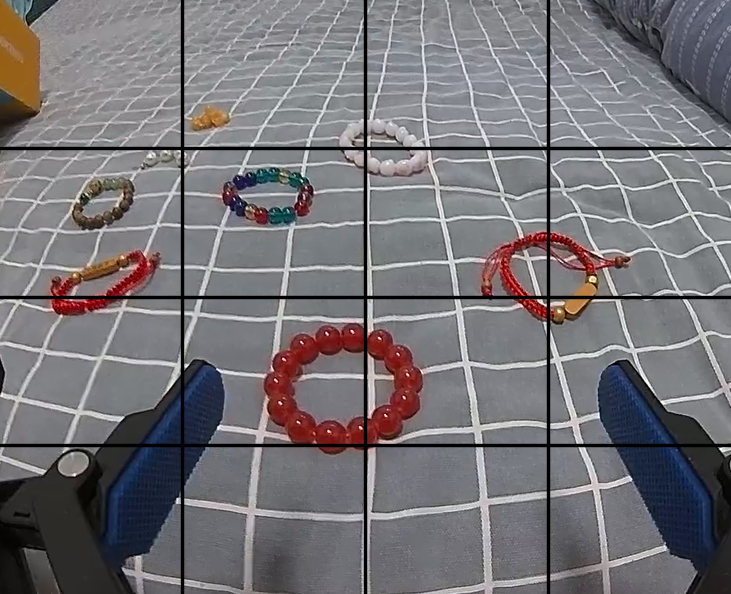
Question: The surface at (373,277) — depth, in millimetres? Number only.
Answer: 274

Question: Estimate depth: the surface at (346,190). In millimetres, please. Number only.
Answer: 328

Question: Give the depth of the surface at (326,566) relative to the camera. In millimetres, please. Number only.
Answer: 166

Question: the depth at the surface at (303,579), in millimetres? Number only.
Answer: 163

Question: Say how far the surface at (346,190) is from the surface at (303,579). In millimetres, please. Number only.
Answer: 252

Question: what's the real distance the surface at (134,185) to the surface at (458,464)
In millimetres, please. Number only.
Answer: 319

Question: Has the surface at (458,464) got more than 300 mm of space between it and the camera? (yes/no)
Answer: No.

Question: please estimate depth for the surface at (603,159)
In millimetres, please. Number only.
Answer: 339

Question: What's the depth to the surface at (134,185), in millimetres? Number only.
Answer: 343

